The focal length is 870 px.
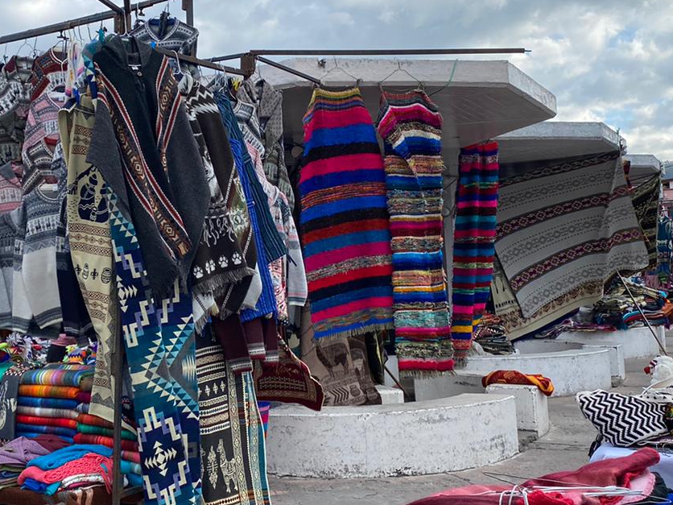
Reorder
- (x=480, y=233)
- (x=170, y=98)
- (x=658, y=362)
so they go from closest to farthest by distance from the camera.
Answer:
(x=170, y=98) < (x=658, y=362) < (x=480, y=233)

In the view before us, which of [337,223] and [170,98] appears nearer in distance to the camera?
[170,98]

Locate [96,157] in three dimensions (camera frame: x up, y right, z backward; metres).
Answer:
(0.40, -1.01, -3.57)

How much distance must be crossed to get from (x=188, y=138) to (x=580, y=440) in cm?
525

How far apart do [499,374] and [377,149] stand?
10.4ft

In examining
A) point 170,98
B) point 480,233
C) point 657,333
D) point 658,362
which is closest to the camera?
point 170,98

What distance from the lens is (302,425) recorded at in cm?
637

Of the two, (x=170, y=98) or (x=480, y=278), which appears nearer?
(x=170, y=98)

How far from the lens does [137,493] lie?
403cm

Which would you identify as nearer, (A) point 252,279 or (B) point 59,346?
(A) point 252,279

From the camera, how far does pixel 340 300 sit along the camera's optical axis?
232 inches

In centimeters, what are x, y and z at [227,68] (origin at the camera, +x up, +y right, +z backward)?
(99, -59, -461)

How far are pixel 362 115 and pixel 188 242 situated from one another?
7.84ft

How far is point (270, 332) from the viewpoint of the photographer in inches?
172

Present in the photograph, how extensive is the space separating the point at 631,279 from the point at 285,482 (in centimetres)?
1040

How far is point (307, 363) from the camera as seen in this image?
7136mm

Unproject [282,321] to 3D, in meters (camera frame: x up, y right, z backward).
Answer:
(-0.43, -0.34, -5.46)

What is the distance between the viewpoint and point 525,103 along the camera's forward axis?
23.9ft

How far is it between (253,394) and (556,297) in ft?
22.1

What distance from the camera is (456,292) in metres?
7.33

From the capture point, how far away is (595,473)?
8.51 ft

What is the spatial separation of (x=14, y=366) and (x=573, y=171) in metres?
7.62

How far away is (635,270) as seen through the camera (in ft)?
33.8
